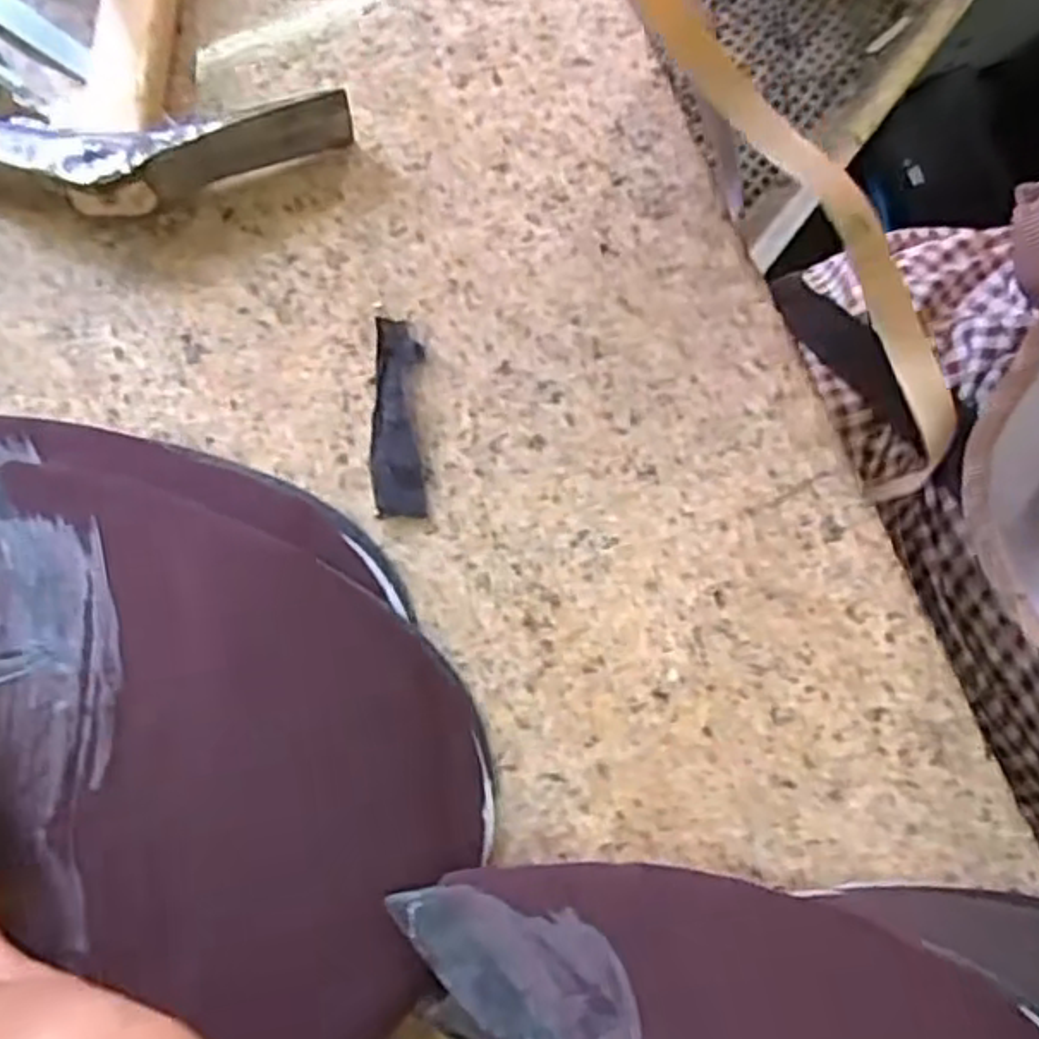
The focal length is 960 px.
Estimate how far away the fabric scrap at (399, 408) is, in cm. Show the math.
Endpoints: (399, 319), (399, 522)
Actual size ≈ 6.2 cm
Apparent size = 522 - 319 = 203 px
Depth = focal length × actual size / apparent size = 960 × 6.2 / 203 = 29.3 cm
